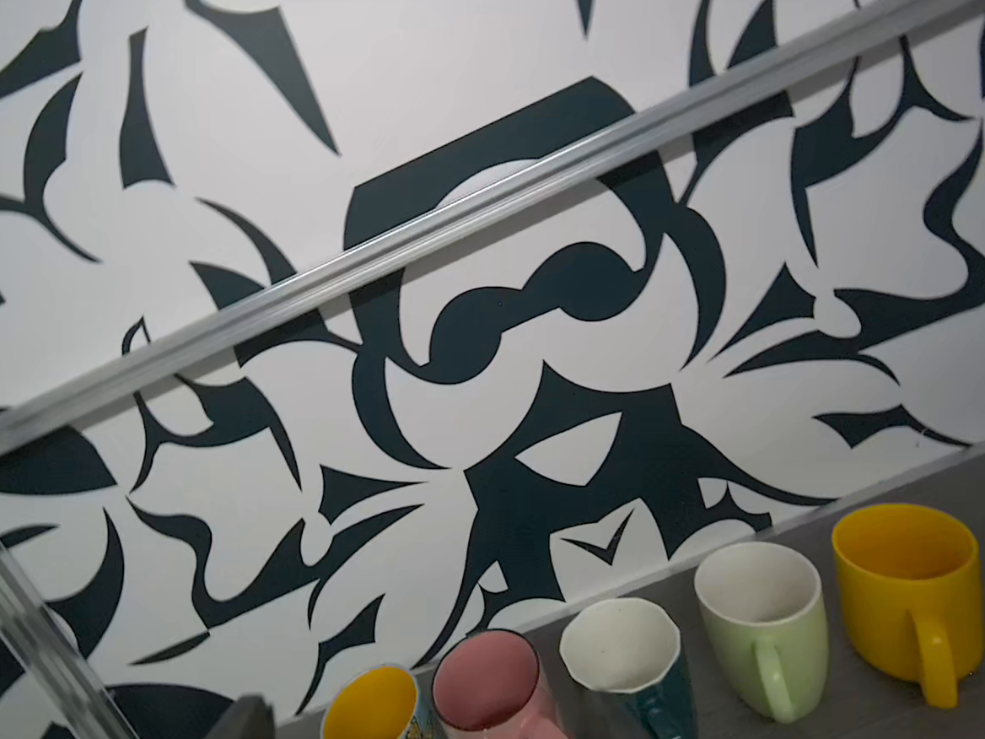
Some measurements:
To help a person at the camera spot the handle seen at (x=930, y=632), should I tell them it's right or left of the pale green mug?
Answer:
Right.
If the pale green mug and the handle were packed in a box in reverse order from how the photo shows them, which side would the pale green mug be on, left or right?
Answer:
Right.
